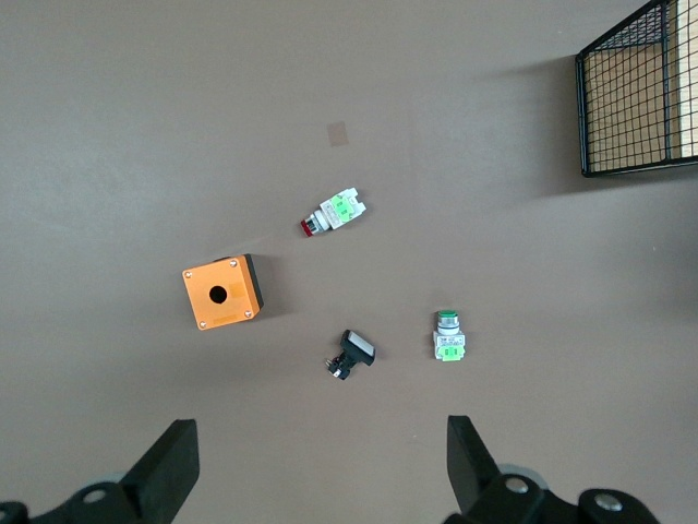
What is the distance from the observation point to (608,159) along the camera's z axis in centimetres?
51.7

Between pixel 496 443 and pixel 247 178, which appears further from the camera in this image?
pixel 496 443

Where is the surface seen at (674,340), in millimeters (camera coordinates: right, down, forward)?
(452, 103, 588)

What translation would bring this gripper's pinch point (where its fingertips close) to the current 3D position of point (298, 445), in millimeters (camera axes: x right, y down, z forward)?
(-68, 196, 443)

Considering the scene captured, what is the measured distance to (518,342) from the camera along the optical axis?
0.588 meters

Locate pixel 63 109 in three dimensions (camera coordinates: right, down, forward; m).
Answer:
(-0.374, -0.204, 0.543)

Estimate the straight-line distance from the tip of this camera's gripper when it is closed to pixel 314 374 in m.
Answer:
0.440

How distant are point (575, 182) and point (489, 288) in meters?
0.180

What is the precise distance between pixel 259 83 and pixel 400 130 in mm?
192

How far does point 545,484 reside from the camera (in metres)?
0.617

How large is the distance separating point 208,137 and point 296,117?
0.383 feet

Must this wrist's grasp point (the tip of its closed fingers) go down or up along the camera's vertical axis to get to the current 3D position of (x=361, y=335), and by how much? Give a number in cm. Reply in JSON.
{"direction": "down", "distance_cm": 3.3}

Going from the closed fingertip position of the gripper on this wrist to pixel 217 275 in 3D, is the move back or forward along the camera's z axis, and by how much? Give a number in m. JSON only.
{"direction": "forward", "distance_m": 0.347}

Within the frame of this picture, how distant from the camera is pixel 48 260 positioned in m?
0.569

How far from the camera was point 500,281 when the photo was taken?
1.891 feet

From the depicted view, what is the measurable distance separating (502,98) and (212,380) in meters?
0.546

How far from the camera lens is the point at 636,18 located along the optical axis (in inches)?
16.59

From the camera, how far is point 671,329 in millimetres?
586

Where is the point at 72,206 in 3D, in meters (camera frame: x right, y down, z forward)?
(-0.374, -0.080, 0.560)

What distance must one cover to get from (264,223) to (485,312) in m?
0.325

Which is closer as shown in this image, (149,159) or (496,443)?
(149,159)

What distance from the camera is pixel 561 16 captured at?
53.2cm

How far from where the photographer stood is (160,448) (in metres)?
0.126

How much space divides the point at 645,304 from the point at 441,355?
11.65 inches

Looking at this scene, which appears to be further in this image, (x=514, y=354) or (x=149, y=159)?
(x=514, y=354)
